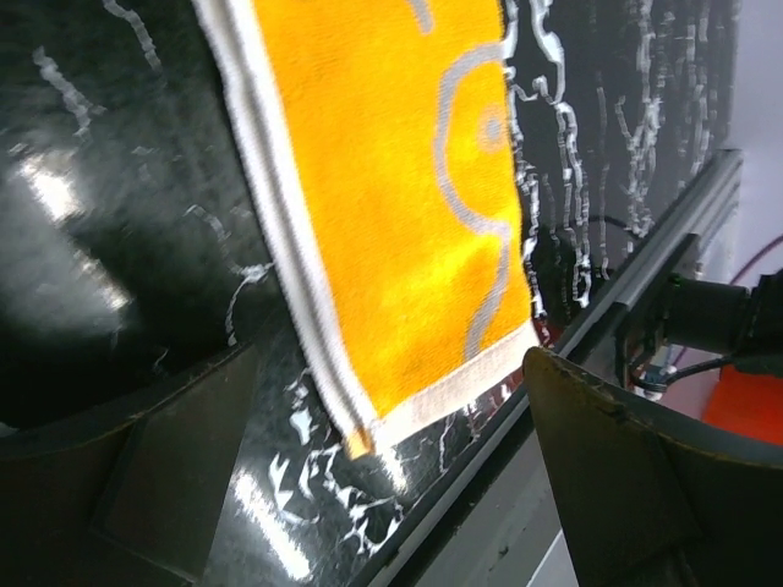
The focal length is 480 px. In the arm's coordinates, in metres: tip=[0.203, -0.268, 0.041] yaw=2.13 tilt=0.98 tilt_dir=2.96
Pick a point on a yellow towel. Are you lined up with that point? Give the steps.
Yellow towel: pixel (368, 109)
Spot straight below the gripper: (333, 341)
Offset right in the image ≈ 0.012 m
Offset up in the image ≈ 0.077 m
Image right, in the arm's axes = (cos(yaw), sin(yaw)) = (cos(2.13), sin(2.13)) = (-0.531, 0.848)
Image up, in the arm's axes = (-sin(yaw), cos(yaw)) = (-0.848, -0.531)
Move = offset right × image right + offset up × image up = 0.012 × (-0.531, 0.848) + 0.077 × (-0.848, -0.531) = (-0.072, -0.031) m
Target = tip + move = (0.203, -0.268) + (-0.072, -0.031) = (0.131, -0.299) m
Distance to move = √((-0.072)² + (-0.031)²) = 0.078 m
Lined up (within 0.02 m)? 0.078 ≥ 0.02, so no
